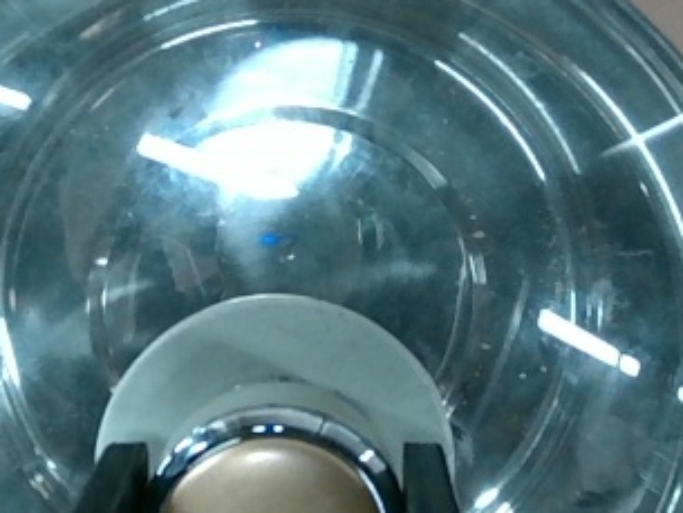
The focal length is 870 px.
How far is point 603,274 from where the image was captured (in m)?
0.20

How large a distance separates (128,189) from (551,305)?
0.10 m

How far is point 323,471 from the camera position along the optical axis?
145 millimetres

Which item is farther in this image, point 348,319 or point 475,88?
point 475,88

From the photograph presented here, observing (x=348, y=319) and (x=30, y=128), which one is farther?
(x=30, y=128)

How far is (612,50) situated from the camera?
0.19 metres

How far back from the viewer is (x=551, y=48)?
0.622 feet

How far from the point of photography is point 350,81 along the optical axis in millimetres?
199

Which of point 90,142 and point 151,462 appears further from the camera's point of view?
point 90,142

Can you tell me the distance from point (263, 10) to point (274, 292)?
0.07 metres

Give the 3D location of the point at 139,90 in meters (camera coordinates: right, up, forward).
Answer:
(-0.047, 0.039, 0.198)

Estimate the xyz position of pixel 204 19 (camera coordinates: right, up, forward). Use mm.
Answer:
(-31, 54, 193)

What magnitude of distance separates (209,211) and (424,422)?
0.07 m

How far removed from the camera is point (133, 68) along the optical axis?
0.644 ft

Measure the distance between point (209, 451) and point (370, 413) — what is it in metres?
0.03

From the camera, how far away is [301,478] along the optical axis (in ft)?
0.48

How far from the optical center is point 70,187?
20.3cm

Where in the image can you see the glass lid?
(276,265)
